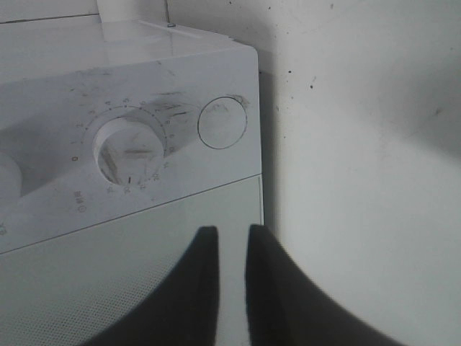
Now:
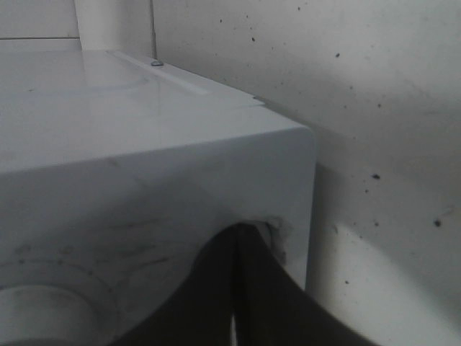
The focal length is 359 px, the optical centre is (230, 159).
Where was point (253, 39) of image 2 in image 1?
[230, 2]
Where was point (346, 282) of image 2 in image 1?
[284, 137]
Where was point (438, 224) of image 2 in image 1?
[311, 87]
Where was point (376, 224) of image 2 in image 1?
[292, 98]
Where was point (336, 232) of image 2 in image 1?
[278, 110]
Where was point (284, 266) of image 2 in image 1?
[246, 124]
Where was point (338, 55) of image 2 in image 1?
[269, 7]
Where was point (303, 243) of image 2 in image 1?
[256, 112]
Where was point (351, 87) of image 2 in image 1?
[276, 25]
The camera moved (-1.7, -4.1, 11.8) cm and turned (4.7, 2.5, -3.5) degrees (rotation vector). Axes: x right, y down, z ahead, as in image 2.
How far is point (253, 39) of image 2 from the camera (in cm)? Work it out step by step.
Match in image 1: (230, 2)
Lens distortion: small
With the camera's turn undone = (230, 2) rotated by (-4.7, -2.5, 3.5) degrees = (223, 36)
Parallax in x = 223 - 253 = -30 px
Pixels from centre = 223 - 230 = -7 px
Depth = (focal length * move right - pixels from centre * move ahead) / parallax = (359 * (-1.7) - (-7) * 11.8) / (-30) = (-610.3 - (-82.6)) / (-30) = -527.7 / (-30) = 17.6 cm
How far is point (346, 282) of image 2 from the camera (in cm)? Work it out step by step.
Match in image 1: (284, 137)
Lens distortion: small
With the camera's turn undone = (284, 137) rotated by (-4.7, -2.5, 3.5) degrees = (268, 169)
Parallax in y = 169 - 282 = -113 px
Pixels from centre = 169 - 159 = 10 px
Depth = (focal length * move down - pixels from centre * move ahead) / parallax = (359 * (-4.1) - 10 * 11.8) / (-113) = (-1471.9 - 118) / (-113) = -1589.9 / (-113) = 14.1 cm
